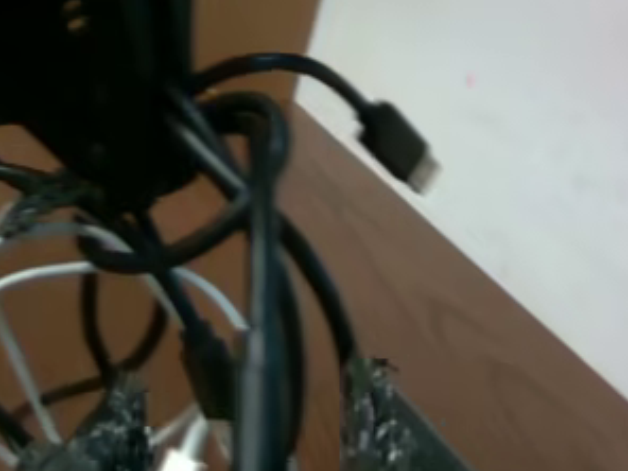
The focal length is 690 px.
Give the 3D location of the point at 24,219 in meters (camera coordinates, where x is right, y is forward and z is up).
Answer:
(-0.072, 0.164, 0.004)

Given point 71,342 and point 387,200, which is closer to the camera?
point 71,342

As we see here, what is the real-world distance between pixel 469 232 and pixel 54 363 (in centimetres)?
47.5

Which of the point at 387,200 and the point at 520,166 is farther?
the point at 387,200

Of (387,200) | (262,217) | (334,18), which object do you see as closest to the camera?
(262,217)

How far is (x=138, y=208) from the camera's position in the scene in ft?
0.505

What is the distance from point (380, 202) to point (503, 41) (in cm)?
22.3

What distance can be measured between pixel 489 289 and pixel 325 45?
473mm

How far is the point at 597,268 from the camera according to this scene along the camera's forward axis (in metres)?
0.638

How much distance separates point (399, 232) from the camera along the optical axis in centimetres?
76.9

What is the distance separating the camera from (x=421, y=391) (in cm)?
54.4

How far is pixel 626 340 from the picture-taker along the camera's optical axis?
2.025 ft

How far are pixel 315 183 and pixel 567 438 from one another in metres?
0.396

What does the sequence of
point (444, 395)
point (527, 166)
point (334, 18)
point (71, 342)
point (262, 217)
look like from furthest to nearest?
point (334, 18), point (527, 166), point (444, 395), point (71, 342), point (262, 217)

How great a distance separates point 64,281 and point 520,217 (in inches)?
17.42

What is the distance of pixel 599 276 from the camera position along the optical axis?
636 mm

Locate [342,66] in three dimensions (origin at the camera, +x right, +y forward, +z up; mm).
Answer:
(39, 970, 239)

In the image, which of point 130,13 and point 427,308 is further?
point 427,308

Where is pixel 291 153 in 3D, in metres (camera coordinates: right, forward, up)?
(-0.030, 0.884, 0.106)

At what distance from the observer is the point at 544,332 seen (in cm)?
66.8

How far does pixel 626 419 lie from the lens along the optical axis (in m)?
0.586

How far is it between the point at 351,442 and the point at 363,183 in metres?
0.781

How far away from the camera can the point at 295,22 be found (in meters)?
1.012
